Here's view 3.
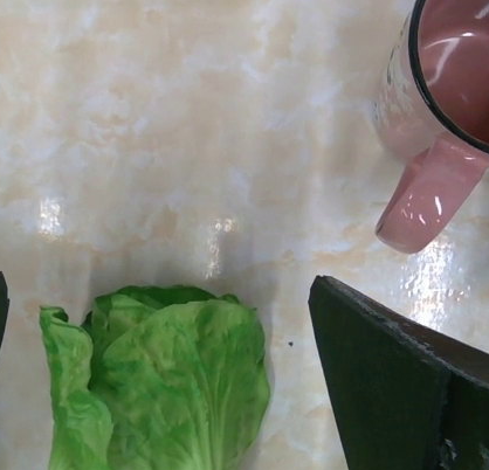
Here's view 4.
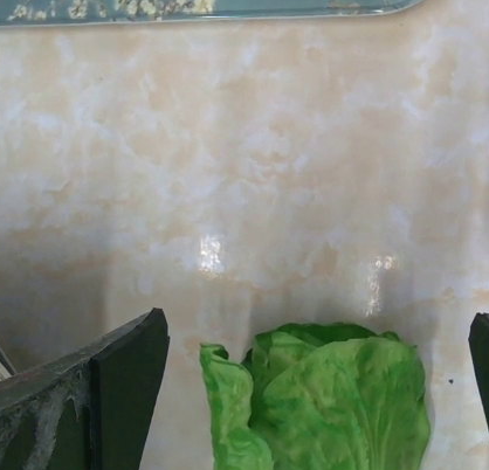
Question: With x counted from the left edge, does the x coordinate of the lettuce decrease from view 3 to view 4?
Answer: no

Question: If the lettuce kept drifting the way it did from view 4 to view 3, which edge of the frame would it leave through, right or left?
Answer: left

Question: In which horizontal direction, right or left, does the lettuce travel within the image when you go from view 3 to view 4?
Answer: right

